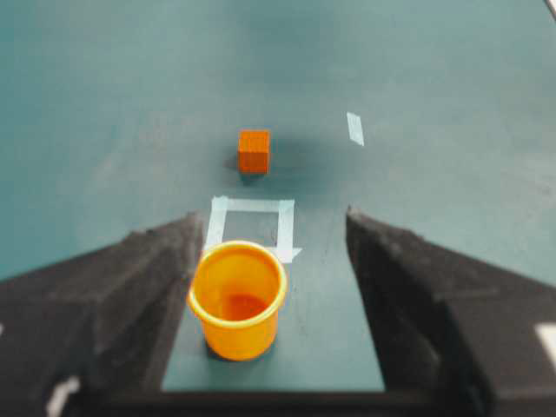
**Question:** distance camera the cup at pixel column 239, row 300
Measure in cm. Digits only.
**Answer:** 35.5

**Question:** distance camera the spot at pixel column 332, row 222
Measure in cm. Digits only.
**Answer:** 42.1

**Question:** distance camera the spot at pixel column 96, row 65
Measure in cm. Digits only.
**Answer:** 58.2

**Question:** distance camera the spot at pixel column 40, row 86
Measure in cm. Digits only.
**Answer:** 55.2

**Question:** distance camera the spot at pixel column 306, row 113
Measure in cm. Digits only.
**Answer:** 52.3

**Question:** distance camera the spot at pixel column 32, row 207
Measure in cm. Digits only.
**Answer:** 42.8

